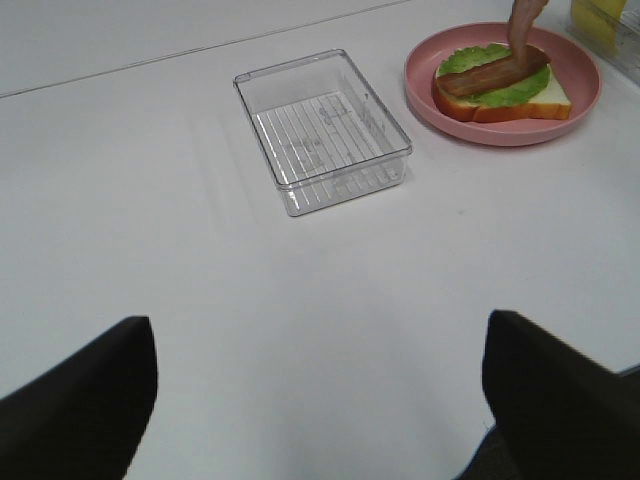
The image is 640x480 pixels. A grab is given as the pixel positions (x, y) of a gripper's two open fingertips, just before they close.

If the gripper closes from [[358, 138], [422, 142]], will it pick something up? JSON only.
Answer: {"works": true}

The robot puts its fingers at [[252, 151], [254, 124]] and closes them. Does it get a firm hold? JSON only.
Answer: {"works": false, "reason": "too_narrow"}

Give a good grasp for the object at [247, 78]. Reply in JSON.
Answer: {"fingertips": [[352, 123], [397, 114]]}

